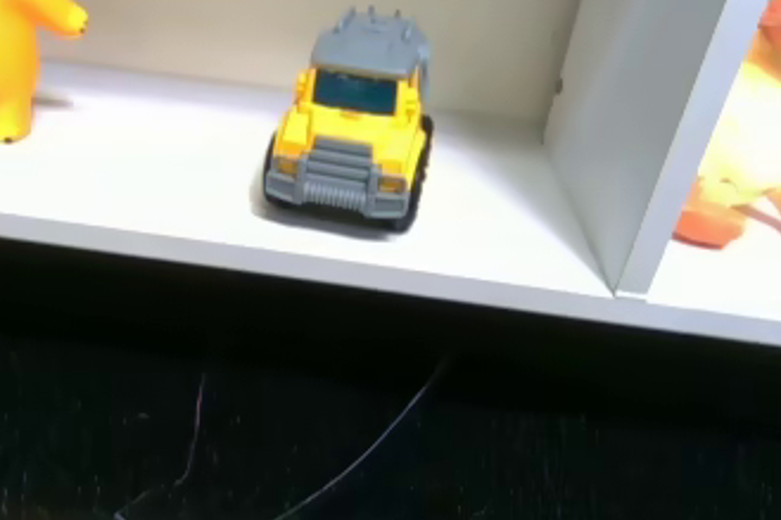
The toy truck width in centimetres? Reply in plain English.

The width of the toy truck is 5.4 centimetres.

